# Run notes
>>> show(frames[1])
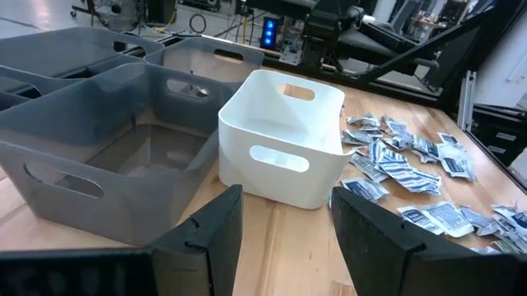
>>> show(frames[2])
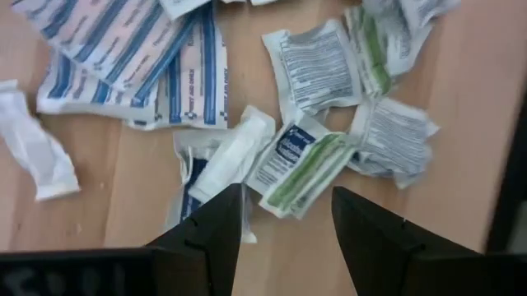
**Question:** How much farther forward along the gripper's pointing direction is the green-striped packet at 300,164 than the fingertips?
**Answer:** ~3.5cm.

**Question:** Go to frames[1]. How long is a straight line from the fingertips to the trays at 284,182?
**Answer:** ~18.1cm.

